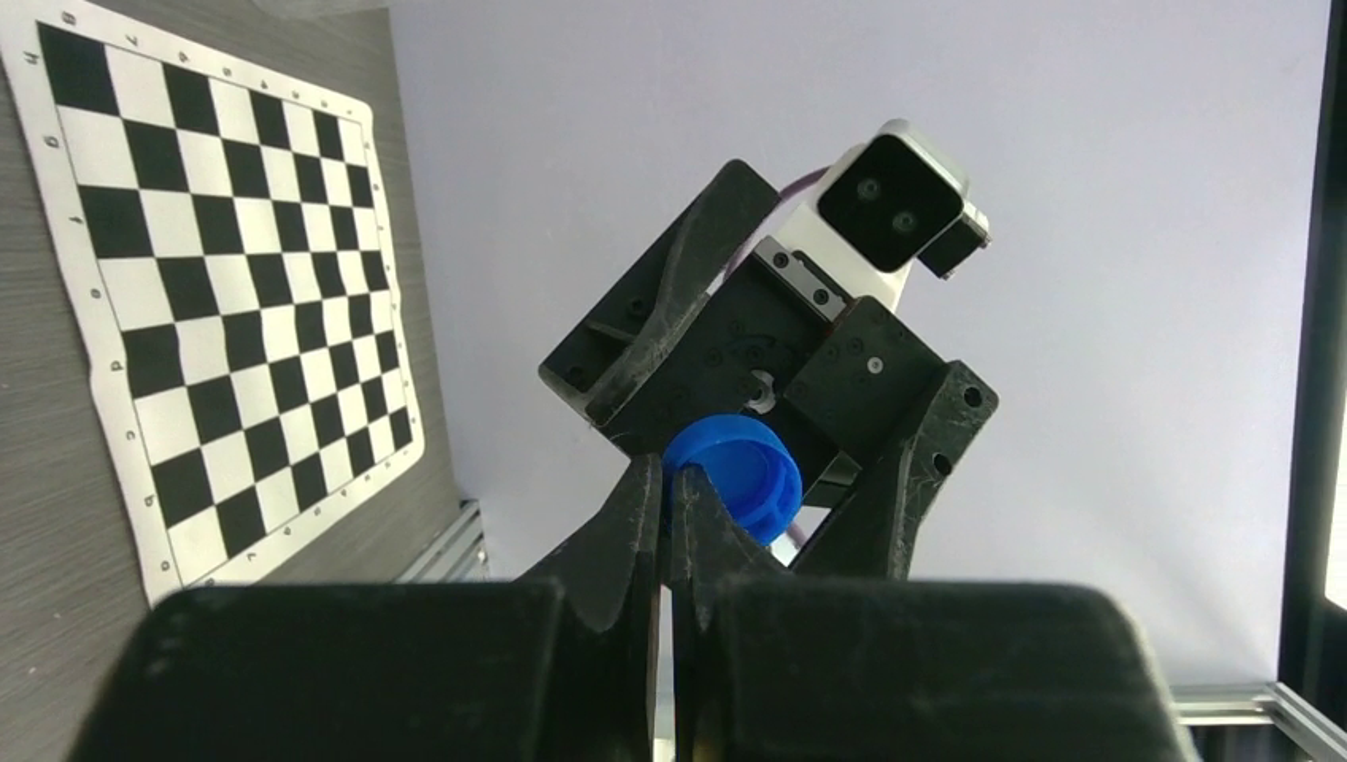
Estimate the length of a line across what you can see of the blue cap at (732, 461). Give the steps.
True span ≈ 3.0 cm
Endpoints: (687, 427), (798, 510)
Apparent span = √((798 - 687)² + (510 - 427)²) = 139 px
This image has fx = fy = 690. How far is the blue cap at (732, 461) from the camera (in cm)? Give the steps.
Distance from the camera = focal length · true span / apparent span = 690 · 3.0 / 139 = 14.9 cm
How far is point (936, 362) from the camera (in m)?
0.248
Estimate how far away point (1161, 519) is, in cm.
75.5
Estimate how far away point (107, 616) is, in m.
0.340
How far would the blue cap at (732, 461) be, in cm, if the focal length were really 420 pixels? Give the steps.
Distance from the camera = focal length · true span / apparent span = 420 · 3.0 / 139 = 9.1 cm
